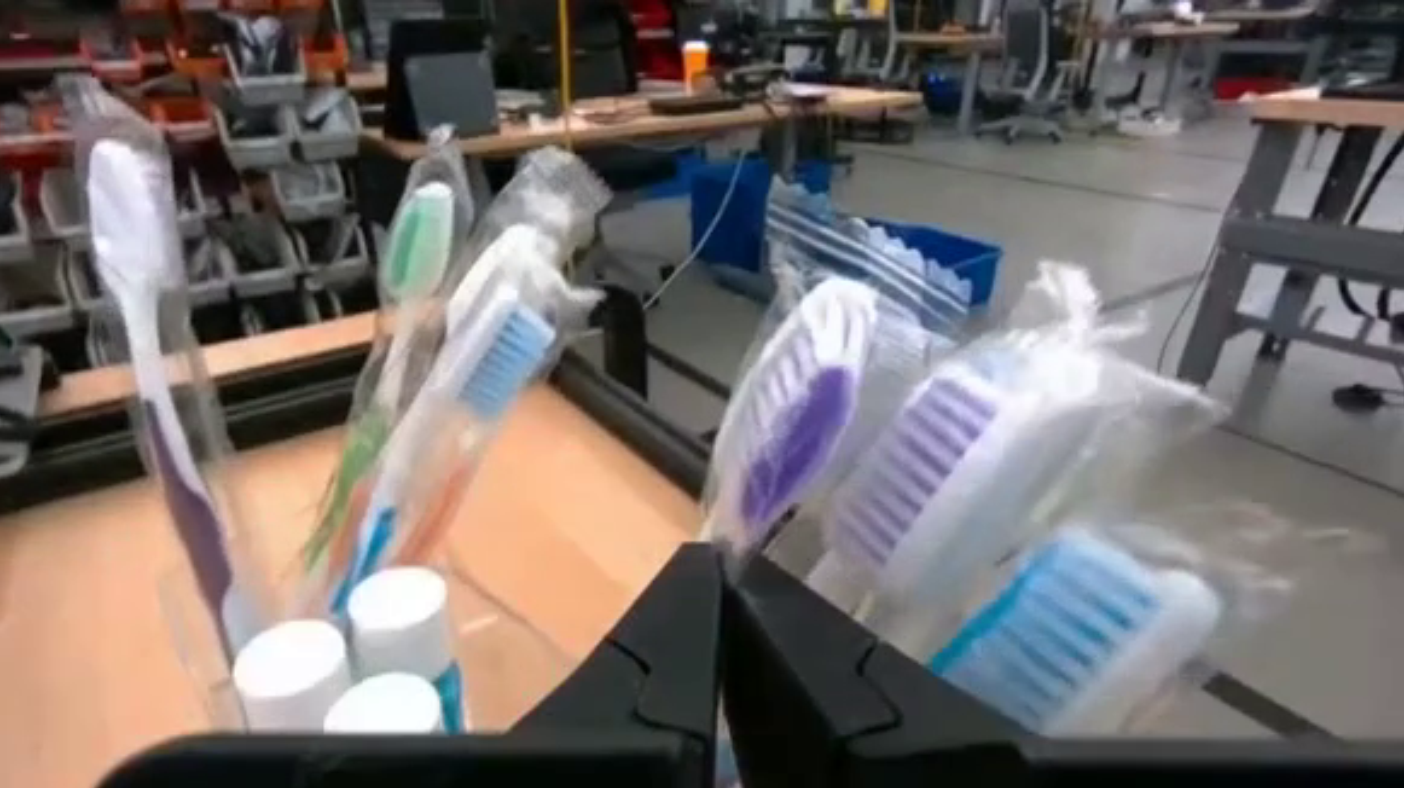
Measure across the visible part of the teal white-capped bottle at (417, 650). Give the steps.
Actual size: about 2.2 cm
Edges: (356, 661), (453, 645)
Size in pixels = sqrt((453 - 356)^2 + (661 - 645)^2) = 98 px
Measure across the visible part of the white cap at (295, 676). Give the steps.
Actual size: about 2.3 cm
Edges: (234, 688), (348, 667)
Size in pixels = sqrt((348 - 234)^2 + (688 - 667)^2) = 116 px
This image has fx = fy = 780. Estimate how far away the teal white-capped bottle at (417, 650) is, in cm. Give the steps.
Distance = focal length * actual size / size in pixels = 780 * 2.2 / 98 = 17.5 cm
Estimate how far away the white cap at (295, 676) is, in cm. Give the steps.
Distance = focal length * actual size / size in pixels = 780 * 2.3 / 116 = 15.5 cm
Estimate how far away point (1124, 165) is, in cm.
496.6
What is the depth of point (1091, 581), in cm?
8.4
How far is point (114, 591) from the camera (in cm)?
33.5
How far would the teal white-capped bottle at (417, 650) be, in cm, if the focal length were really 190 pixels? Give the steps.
Distance = focal length * actual size / size in pixels = 190 * 2.2 / 98 = 4.3 cm
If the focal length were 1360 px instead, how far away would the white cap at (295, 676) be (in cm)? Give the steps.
Distance = focal length * actual size / size in pixels = 1360 * 2.3 / 116 = 27.0 cm
